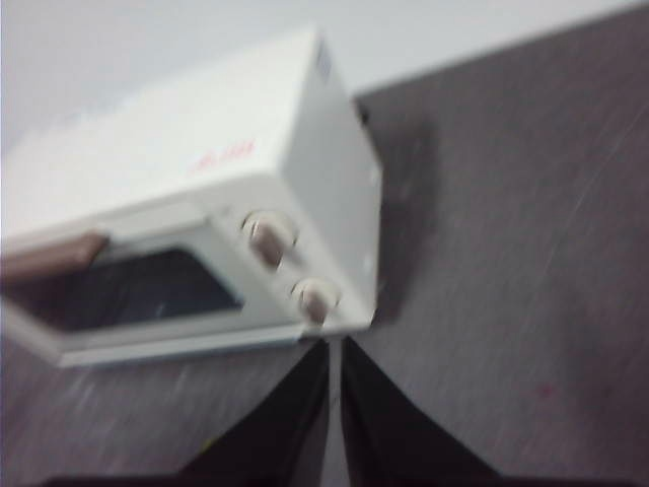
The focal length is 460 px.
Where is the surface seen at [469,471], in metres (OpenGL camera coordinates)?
(0.020, -0.033, -0.066)

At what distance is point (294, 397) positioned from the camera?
0.288 ft

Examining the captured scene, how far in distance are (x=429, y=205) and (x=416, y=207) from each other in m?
0.01

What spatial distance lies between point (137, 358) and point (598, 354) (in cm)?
41.7

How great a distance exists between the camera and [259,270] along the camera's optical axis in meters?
0.33

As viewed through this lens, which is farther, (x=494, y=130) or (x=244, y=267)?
(x=494, y=130)

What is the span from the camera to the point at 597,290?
0.36 metres

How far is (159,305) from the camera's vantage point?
1.307ft

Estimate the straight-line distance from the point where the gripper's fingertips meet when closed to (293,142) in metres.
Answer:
0.19

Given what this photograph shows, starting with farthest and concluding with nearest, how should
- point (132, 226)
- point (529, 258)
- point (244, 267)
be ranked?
point (529, 258) → point (244, 267) → point (132, 226)

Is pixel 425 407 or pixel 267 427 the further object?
pixel 425 407

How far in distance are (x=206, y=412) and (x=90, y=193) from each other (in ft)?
0.71

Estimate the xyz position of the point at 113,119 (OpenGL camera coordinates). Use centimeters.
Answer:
(-20.2, 11.3, -42.3)

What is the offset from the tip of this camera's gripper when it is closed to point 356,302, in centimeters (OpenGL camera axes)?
(1.8, -1.7, -23.0)

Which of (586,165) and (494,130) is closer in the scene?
(586,165)

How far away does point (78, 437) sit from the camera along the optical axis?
0.45 m

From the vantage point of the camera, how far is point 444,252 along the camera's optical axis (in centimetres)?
43.9

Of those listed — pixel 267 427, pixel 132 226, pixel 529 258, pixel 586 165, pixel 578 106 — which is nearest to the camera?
pixel 267 427

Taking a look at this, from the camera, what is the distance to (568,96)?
0.52 metres

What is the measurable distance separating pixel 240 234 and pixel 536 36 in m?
0.56

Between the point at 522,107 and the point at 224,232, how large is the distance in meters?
0.41

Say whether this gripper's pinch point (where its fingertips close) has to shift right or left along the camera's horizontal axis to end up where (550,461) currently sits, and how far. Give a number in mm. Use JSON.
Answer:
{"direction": "right", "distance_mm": 136}

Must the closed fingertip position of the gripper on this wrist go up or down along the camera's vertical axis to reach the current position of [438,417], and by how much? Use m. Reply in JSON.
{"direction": "down", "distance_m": 0.098}

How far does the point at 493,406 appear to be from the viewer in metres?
0.33

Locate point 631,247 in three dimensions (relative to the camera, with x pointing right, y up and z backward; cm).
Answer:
(24.0, -0.4, -36.9)

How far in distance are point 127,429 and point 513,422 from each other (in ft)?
1.13

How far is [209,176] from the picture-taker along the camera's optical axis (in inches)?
10.82
